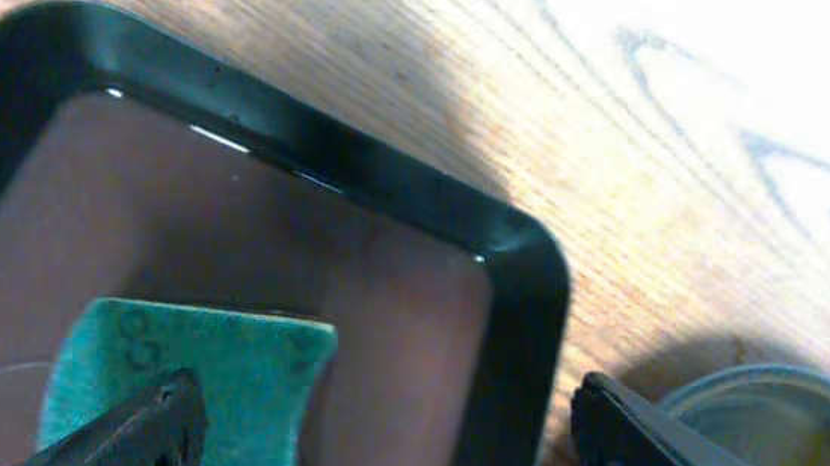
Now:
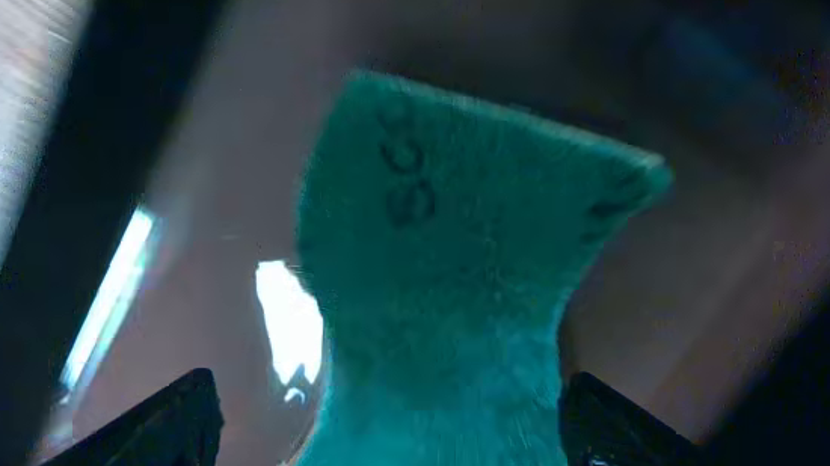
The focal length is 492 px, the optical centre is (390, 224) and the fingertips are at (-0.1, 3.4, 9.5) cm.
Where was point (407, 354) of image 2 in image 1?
out of view
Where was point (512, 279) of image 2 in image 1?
[243, 435]
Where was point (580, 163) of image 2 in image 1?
[276, 338]
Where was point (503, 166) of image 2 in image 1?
[222, 349]
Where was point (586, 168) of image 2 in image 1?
[281, 340]
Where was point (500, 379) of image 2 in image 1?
out of view
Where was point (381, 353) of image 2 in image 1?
out of view
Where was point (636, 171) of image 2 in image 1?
[315, 336]
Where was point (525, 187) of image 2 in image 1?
[242, 362]
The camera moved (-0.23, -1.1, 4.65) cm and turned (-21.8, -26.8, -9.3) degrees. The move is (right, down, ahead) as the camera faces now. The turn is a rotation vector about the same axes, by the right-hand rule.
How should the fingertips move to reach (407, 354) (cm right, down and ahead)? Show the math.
In image 1: out of view, so can't triangulate
Depth ~ 11.3 cm
Right of the camera = (x - centre x) * depth / focal length = (407 - 390) * 11.3 / 492 = 0.4 cm
Down from the camera = (y - centre y) * depth / focal length = (354 - 224) * 11.3 / 492 = 3.0 cm
From the fingertips = (right, down, depth) - fingertips = (0.4, 3.0, 11.3) - (-0.1, 3.4, 9.5) = (0.5, -0.4, 1.8) cm
Between the fingers? no
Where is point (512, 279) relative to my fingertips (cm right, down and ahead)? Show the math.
In image 1: (243, 435)
Lens distortion: small
With the camera's turn undone = (243, 435) rotated by (21.8, 26.8, 9.3) degrees = (468, 225)
Disparity in y = 225 - 279 = -54 px
Pixels from centre = 225 - 224 = 1 px
Depth = (focal length * move down - pixels from centre * move ahead) / disparity = (492 * (-1.1) - 1 * 4.65) / (-54) = (-541.2 - 4.65) / (-54) = -545.85 / (-54) = 10.1 cm
Right of the camera = (x - centre x) * depth / focal length = (512 - 390) * 10.1 / 492 = 2.5 cm
Down from the camera = (y - centre y) * depth / focal length = (279 - 224) * 10.1 / 492 = 1.1 cm
From the fingertips = (right, down, depth) - fingertips = (2.5, 1.1, 10.1) - (-0.1, 3.4, 9.5) = (2.6, -2.3, 0.6) cm
Between the fingers? no
